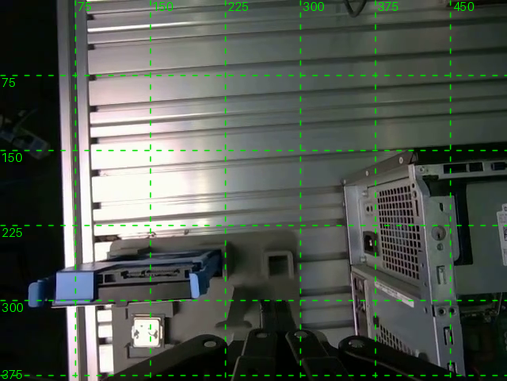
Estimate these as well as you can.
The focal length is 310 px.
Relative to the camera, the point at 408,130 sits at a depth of 38.0 cm.
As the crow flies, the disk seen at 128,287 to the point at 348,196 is 25.4 cm.
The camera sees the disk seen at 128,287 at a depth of 21.4 cm.
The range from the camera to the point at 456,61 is 38.5 cm.
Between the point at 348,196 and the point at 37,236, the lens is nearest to the point at 348,196.
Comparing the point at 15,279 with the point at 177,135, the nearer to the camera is the point at 177,135.
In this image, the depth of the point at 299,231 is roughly 37.1 cm.
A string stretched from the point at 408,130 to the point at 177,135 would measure 28.1 cm.
